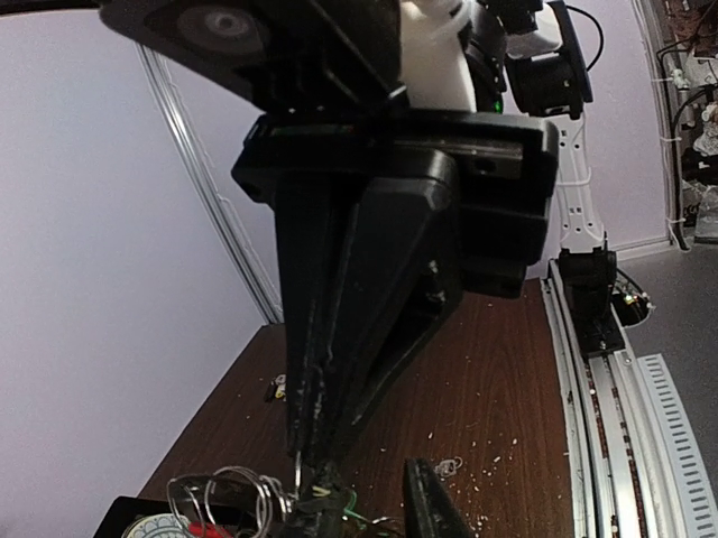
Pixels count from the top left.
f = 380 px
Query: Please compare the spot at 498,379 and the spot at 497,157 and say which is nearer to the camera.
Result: The spot at 497,157
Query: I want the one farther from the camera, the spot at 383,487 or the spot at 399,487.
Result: The spot at 383,487
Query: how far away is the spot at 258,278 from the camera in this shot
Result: 98.6 cm
